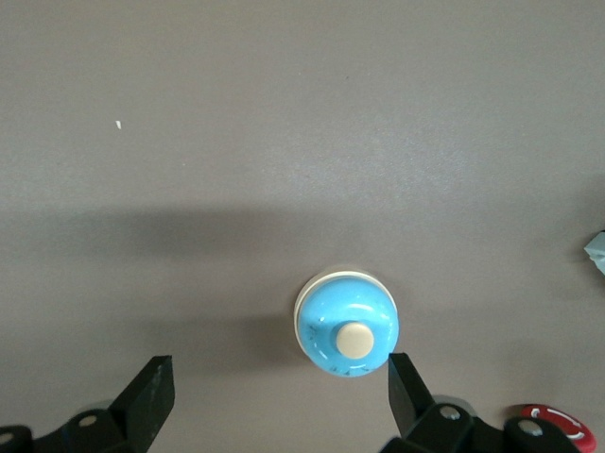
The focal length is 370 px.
the surface at (366, 189) or the surface at (360, 339) in front: the surface at (360, 339)
the surface at (204, 124) or the surface at (136, 400) in front: the surface at (136, 400)
the surface at (159, 233) depth: 22.5 cm
